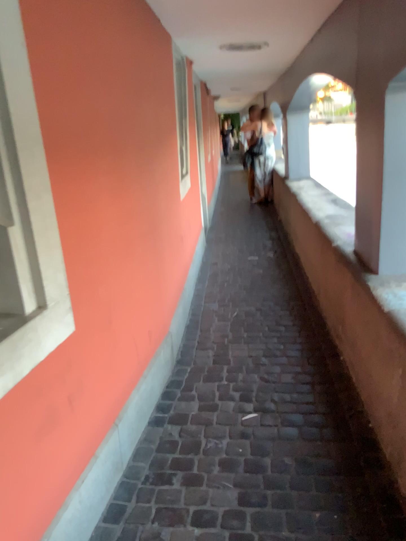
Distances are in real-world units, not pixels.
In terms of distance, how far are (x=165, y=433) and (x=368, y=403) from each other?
93 cm

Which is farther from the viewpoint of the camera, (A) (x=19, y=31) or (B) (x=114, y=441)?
(B) (x=114, y=441)

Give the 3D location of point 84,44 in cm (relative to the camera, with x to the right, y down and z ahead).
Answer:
(-40, -75, 151)

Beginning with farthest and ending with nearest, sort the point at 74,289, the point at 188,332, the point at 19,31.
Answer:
the point at 188,332, the point at 74,289, the point at 19,31

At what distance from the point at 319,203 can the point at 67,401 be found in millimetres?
3314

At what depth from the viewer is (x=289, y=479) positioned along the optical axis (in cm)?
174

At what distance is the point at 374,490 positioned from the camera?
1.66 meters

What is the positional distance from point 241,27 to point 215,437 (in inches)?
96.8

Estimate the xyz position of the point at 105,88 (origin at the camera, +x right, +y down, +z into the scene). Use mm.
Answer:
(-370, -676, 1704)

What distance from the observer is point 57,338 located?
1.34 m

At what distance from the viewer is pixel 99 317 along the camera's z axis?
5.55 feet

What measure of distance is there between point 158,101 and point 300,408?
1.84 m

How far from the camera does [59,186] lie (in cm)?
140

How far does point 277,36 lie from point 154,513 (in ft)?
9.97

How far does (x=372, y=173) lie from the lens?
2.07 metres

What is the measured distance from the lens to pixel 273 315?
10.7 feet

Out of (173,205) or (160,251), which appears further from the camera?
(173,205)

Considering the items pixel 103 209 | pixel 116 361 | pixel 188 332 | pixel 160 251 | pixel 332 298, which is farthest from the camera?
pixel 188 332

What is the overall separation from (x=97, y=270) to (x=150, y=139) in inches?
36.4

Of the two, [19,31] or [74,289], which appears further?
[74,289]

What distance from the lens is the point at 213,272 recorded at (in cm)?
434

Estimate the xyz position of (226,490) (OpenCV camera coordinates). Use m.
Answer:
(0.09, 0.87, 1.71)

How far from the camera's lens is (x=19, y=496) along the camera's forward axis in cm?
121
